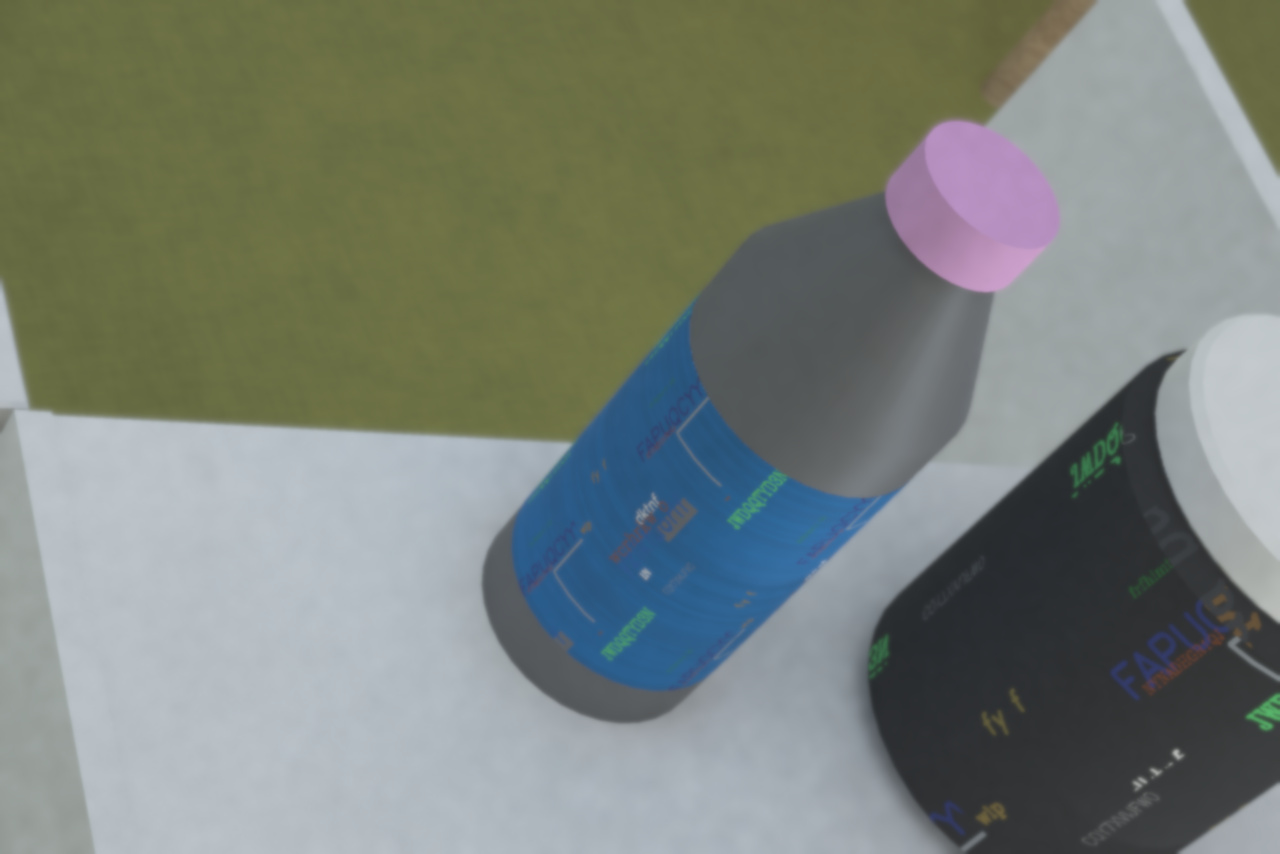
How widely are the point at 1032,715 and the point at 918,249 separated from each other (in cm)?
13.3

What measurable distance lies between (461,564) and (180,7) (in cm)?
109.2

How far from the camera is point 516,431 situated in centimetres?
149.0

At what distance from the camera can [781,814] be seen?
0.544 m

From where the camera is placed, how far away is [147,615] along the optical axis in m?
0.490

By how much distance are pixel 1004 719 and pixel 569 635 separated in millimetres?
99

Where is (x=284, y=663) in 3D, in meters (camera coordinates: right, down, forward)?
(-0.073, 0.049, 0.500)

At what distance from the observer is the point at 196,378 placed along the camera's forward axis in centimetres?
138.8

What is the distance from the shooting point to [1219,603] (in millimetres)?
491

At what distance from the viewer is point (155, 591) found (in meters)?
0.494

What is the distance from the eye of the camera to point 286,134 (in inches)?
60.59

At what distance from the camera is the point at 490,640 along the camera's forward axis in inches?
20.89

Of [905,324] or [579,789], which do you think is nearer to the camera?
[905,324]

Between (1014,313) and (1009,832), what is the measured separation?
38.1 cm

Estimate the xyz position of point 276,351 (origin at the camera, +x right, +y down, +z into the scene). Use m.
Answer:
(-0.214, -0.044, 1.430)

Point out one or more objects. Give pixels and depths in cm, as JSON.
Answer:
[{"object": "bottle", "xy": [764, 430], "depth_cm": 46.3}]

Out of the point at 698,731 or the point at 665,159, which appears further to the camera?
the point at 665,159

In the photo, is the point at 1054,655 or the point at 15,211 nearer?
the point at 1054,655
